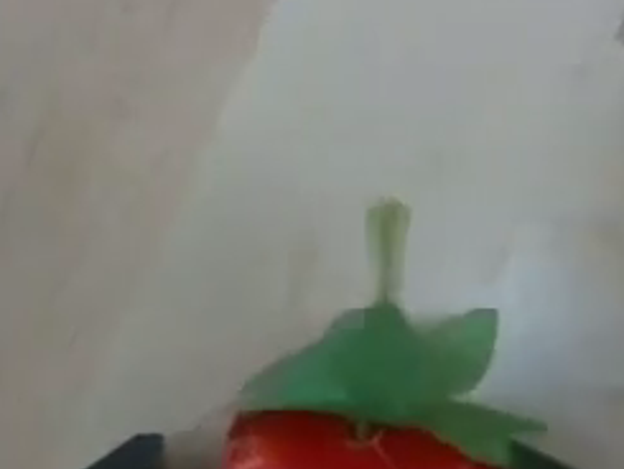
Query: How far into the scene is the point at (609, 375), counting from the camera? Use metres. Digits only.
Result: 0.121
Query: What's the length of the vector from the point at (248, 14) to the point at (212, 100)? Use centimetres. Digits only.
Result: 1.5
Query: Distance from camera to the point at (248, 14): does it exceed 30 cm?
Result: no
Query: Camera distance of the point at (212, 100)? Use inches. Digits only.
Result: 5.1
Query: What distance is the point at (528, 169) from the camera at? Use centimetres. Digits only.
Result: 12.7
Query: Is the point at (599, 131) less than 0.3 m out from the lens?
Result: yes
